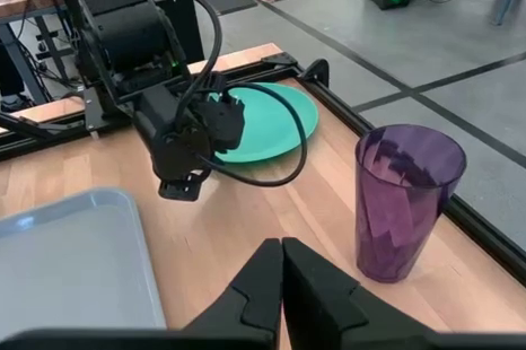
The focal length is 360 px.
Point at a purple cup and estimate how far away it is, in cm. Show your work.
Position in the image: (409, 158)
Endpoints: (410, 125), (410, 271)
Apparent size = 271 - 125 = 146 px
Physical size: about 15.7 cm
Distance from the camera = focal length * physical size / apparent size = 360 * 15.7 / 146 = 38.7 cm
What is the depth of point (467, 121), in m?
2.001
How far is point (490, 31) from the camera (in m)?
2.771
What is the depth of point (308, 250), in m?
0.098
